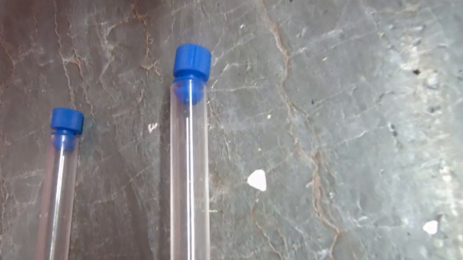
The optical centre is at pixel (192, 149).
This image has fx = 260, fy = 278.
- If the camera's axes are x right, y up, z backward, what are the coordinates of the tube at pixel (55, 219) relative to the camera, in millimeters?
= -77, -36, -147
